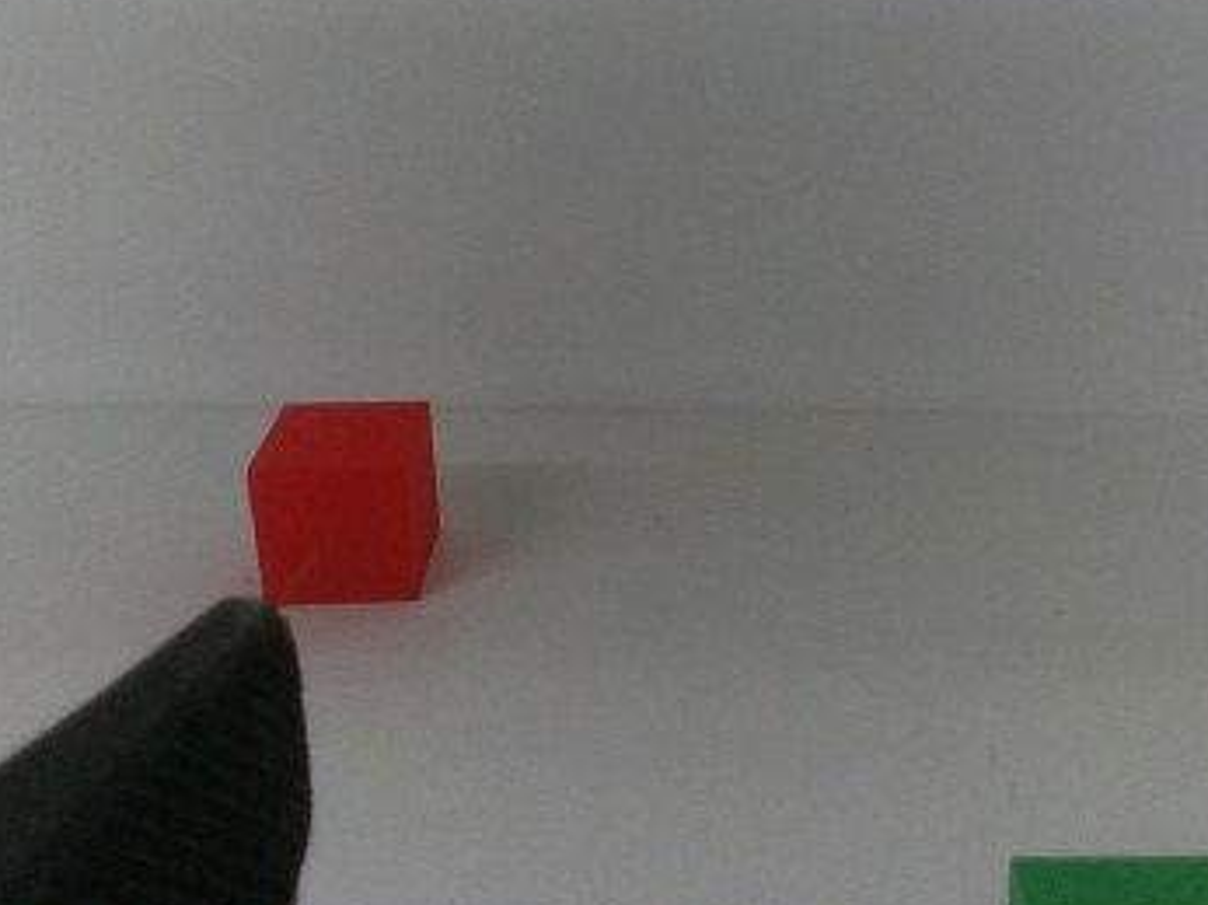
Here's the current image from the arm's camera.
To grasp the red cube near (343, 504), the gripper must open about 5.8 centimeters.
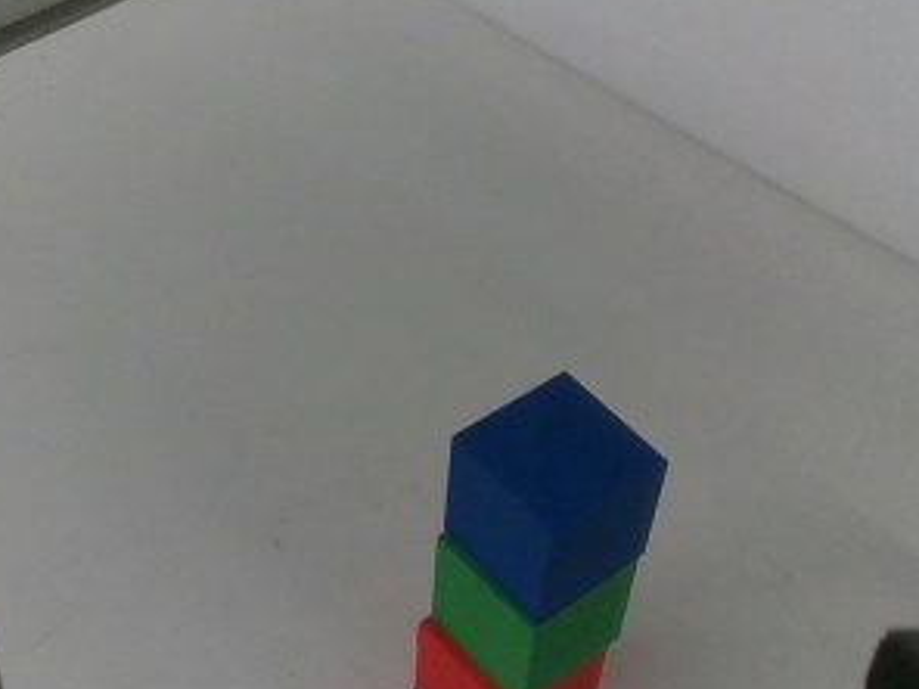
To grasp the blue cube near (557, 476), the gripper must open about 6.5 centimeters.
